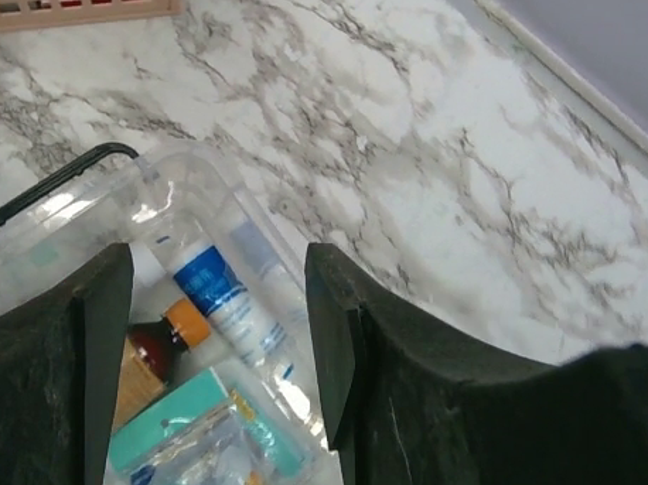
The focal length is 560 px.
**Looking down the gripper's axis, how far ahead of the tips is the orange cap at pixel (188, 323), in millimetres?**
66

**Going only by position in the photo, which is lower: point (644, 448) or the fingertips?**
point (644, 448)

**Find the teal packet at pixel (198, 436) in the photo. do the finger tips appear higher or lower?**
higher

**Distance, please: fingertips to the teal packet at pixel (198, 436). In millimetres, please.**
205

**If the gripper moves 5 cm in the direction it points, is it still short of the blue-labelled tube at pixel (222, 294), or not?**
yes

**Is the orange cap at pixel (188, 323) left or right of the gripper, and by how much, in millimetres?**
25 left

